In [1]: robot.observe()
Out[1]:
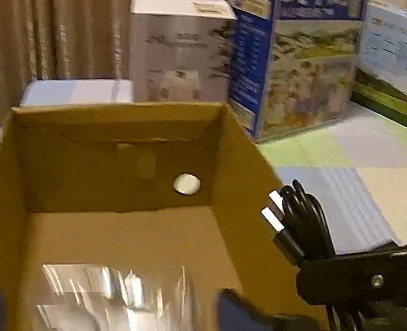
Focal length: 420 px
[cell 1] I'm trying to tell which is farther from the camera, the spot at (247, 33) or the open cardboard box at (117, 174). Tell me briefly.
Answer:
The spot at (247, 33) is further away.
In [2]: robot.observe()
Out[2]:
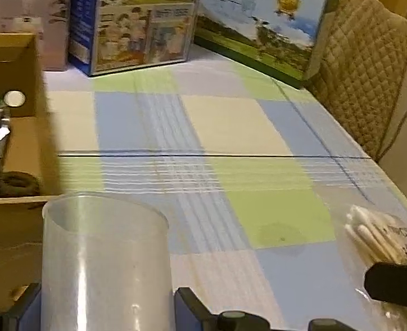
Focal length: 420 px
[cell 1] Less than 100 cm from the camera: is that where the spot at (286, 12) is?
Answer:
yes
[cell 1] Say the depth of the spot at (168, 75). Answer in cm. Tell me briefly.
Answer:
Somewhere near 55.7 cm.
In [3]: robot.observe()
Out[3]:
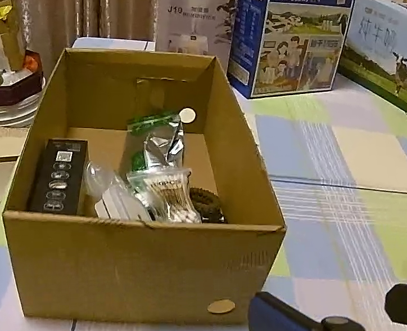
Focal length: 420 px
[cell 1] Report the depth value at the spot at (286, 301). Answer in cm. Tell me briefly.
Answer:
The camera is 29.6 cm from the spot at (286, 301).
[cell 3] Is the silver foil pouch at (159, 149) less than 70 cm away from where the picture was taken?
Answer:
yes
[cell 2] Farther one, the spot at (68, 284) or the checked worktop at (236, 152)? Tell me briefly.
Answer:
That's the checked worktop at (236, 152).
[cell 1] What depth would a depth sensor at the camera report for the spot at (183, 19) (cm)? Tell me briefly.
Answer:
Roughly 51.6 cm.
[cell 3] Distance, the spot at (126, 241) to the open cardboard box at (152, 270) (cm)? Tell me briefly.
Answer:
3.8 cm
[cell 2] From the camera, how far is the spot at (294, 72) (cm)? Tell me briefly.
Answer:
It's 83.9 cm away.
